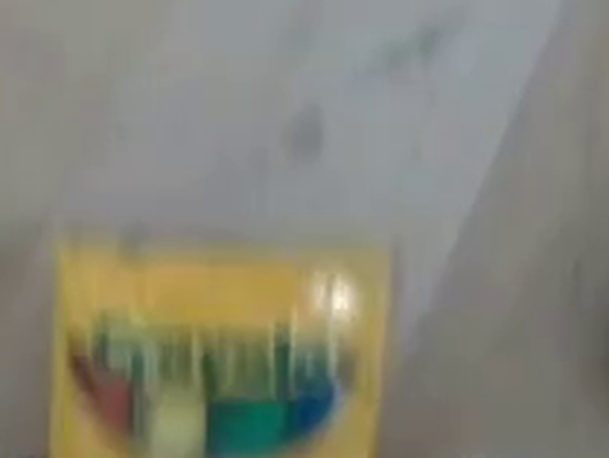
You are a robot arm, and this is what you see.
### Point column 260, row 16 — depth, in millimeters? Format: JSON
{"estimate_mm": 114}

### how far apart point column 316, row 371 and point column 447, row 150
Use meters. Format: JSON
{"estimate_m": 0.040}

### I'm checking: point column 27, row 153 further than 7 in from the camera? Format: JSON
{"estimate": false}

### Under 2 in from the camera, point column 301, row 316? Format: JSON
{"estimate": false}

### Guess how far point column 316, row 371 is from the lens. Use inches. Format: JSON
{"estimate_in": 3.5}

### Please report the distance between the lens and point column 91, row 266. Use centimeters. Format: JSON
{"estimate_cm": 9.0}

